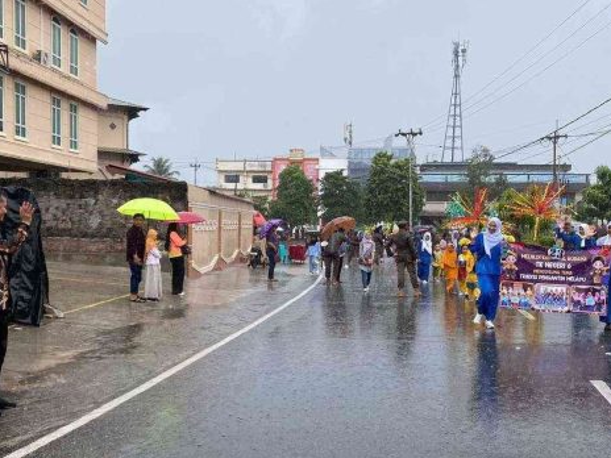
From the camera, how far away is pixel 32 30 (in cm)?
2687

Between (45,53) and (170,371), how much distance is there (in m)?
22.5

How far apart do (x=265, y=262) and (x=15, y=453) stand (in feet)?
84.0

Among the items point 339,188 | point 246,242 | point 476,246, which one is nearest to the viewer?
point 476,246

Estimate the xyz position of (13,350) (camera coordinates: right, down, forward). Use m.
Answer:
(-3.67, 1.53, 9.54)

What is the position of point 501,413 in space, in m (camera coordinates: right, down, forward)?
(1.65, 1.56, 6.39)

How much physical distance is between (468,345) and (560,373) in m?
2.00

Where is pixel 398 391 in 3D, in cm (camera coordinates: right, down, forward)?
(89, 156, 723)

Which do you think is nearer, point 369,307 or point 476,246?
point 476,246

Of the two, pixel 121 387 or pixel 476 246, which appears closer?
pixel 121 387

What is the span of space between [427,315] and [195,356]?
19.0 ft

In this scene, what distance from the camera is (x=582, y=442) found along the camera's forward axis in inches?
219

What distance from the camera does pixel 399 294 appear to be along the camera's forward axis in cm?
1797

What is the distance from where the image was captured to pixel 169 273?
905 inches

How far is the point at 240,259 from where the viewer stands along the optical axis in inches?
1337

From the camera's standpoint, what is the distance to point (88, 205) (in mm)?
24443

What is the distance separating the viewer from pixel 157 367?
8.61 metres

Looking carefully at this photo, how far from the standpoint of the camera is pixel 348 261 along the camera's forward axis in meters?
36.1

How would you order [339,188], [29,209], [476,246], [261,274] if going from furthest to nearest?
[339,188] > [261,274] > [476,246] > [29,209]

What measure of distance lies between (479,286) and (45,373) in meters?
6.69

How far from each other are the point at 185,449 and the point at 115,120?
1449 inches

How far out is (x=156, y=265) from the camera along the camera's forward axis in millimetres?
15768

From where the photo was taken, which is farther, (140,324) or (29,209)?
(140,324)
